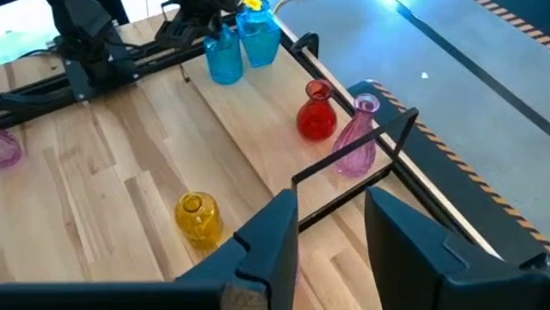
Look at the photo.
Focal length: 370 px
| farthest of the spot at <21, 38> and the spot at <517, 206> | The spot at <21, 38>. |
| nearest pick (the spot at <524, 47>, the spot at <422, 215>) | The spot at <422, 215>. |
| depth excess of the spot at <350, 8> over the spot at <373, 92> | 40 centimeters. |
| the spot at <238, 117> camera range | 67 centimeters. |
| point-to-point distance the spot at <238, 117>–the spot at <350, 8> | 189 centimeters. |
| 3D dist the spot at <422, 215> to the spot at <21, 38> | 229 centimeters. |
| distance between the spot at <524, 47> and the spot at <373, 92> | 99 centimeters. |
